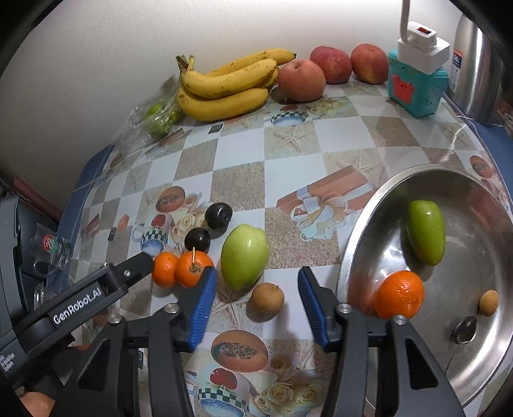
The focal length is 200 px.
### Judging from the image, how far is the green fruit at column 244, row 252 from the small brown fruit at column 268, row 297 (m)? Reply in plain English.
About 0.038 metres, straight-line.

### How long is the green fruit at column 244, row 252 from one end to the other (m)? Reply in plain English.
0.052 metres or so.

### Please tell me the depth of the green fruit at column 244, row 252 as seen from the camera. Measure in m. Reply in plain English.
I'd estimate 0.144 metres.

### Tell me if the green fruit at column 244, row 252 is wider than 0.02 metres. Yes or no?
yes

